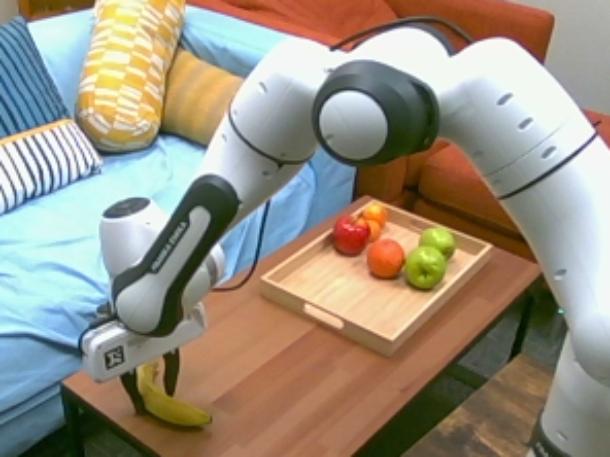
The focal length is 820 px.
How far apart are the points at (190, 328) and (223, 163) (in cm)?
38.4
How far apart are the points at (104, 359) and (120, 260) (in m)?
0.16
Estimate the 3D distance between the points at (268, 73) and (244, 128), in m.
0.07
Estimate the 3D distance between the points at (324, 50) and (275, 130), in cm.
9.8
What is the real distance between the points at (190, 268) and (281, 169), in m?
0.16
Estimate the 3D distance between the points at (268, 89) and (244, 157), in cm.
8.3
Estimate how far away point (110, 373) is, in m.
1.19
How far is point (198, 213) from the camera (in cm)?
94.3
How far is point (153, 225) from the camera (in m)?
1.09
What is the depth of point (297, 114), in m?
0.88
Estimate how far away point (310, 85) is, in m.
0.86
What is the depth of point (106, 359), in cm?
117.6
